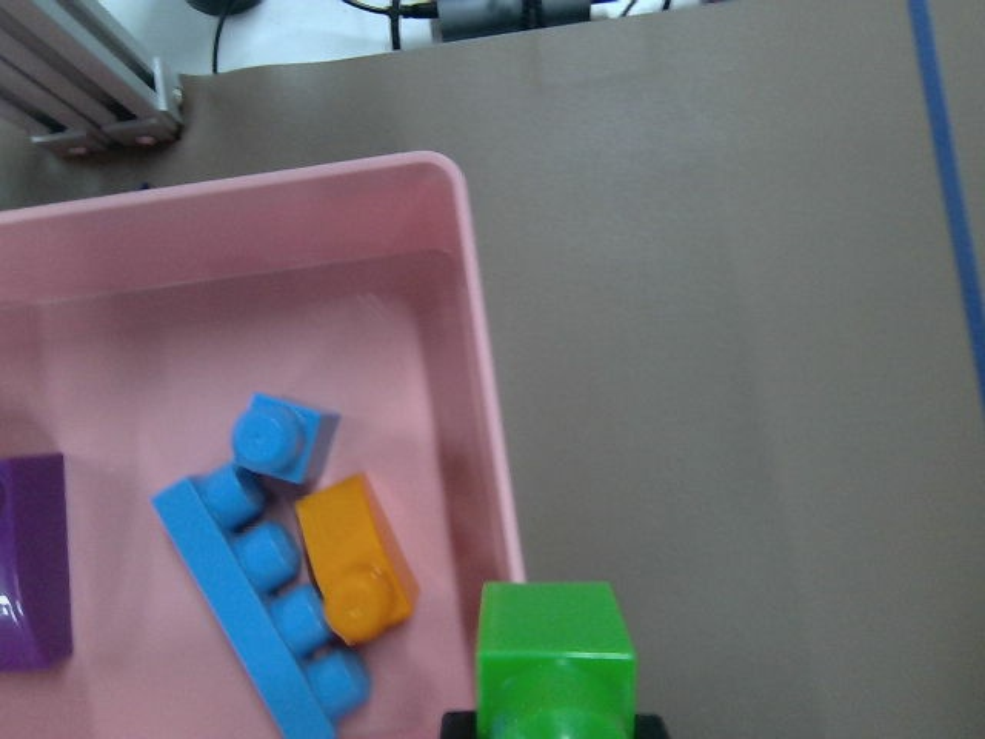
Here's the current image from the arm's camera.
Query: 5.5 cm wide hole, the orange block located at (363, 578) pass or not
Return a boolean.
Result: True
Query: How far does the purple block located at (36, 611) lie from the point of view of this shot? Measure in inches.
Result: 12.4 in.
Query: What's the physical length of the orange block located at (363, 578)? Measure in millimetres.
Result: 68 mm.
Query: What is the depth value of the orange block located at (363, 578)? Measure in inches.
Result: 11.6 in.
